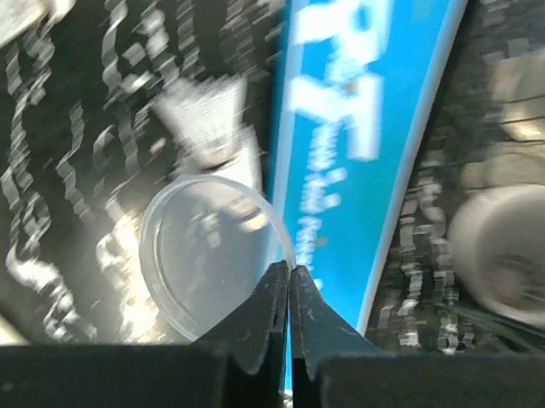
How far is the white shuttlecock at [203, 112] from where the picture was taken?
Roughly 12.0 in from the viewpoint.
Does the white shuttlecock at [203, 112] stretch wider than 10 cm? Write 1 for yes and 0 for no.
0
